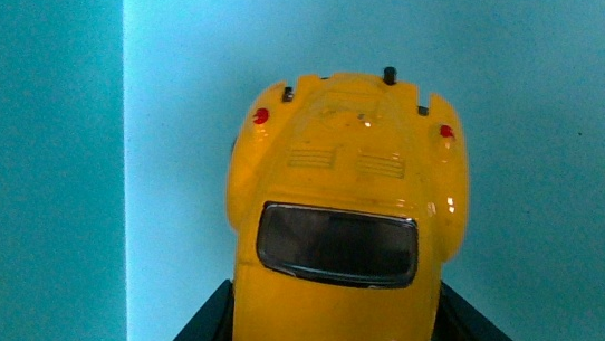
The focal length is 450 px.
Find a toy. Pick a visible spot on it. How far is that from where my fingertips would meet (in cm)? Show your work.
Where the fingertips would meet: pixel (323, 282), depth ≈ 10.2 cm
Toy: pixel (347, 179), depth ≈ 7.5 cm
Forward = object depth - fingertip depth = 7.5 - 10.2 = -2.7 cm
Right of the fingertips ≈ 0.2 cm
Down from the fingertips ≈ -2.3 cm
Straight-line distance = √(forward² + right² + down²) = √((-2.7)² + 0.2² + (-2.3)²) = 3.6 cm
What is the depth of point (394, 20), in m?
0.150
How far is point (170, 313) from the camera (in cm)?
15.9
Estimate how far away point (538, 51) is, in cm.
13.7
